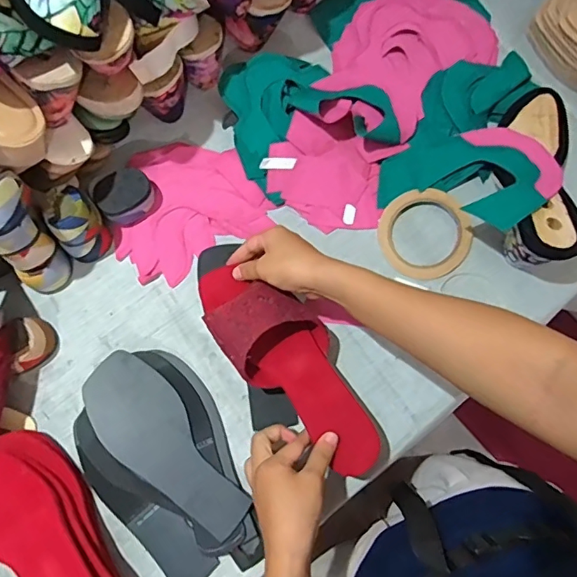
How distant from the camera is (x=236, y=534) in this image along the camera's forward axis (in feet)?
1.61

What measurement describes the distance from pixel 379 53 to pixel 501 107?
0.534 feet

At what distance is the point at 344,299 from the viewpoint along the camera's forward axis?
0.44 meters

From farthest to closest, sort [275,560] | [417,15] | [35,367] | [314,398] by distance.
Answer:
[417,15] > [35,367] > [314,398] > [275,560]

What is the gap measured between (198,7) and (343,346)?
0.37 metres

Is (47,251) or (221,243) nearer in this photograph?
(47,251)

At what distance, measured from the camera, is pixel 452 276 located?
57.0 centimetres

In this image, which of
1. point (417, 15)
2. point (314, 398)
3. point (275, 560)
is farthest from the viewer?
point (417, 15)

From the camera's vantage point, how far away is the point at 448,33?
24.73 inches

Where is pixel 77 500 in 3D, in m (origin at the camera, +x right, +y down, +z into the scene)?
(-0.205, 0.206, 0.492)

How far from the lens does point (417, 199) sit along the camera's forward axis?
22.78 inches

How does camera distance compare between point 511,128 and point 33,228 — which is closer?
point 33,228

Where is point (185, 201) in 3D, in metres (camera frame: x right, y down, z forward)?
(-0.120, -0.102, 0.590)

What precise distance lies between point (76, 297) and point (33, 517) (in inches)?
8.94

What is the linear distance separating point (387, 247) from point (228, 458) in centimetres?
28.6

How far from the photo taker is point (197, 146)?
61.0cm

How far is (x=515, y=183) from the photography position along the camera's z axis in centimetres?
53.1

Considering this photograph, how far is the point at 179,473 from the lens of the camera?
50.4 cm

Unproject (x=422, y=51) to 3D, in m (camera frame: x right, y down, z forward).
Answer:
(0.165, -0.291, 0.625)

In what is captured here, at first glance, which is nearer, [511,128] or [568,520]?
[568,520]

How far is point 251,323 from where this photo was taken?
0.49m

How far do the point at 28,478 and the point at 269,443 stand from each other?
0.23 metres

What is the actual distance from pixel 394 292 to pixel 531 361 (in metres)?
0.12
